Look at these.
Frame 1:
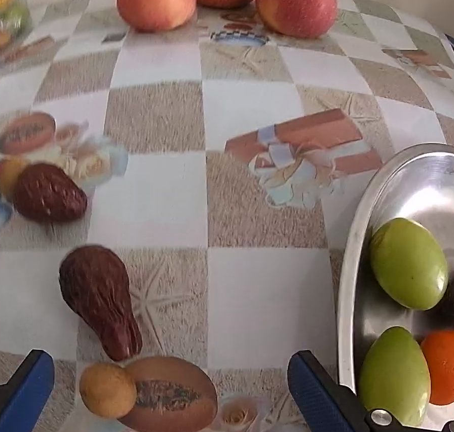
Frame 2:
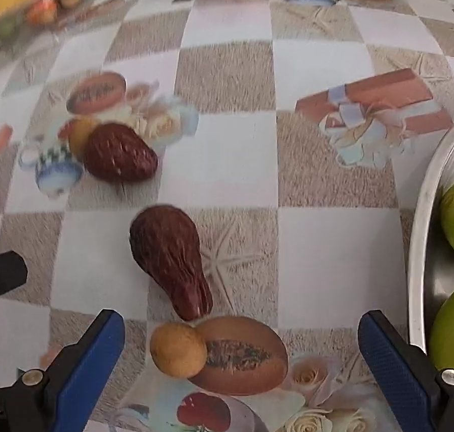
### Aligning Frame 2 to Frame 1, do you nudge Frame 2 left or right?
left

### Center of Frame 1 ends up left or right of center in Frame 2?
right

